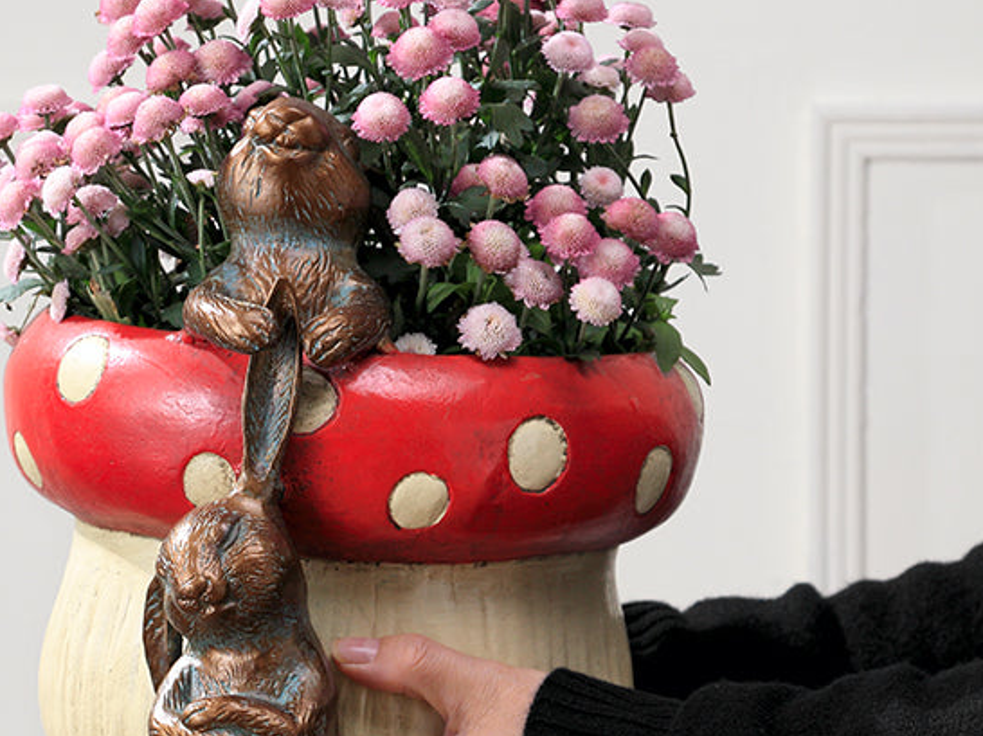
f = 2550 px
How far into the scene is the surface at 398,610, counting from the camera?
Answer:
0.931 m
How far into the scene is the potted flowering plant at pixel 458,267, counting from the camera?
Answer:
0.910 m
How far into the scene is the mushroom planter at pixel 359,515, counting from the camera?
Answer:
0.901 m
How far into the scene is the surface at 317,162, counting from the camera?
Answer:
0.875 m
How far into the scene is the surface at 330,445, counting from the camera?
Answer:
0.894 m
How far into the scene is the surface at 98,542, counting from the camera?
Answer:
0.964 m
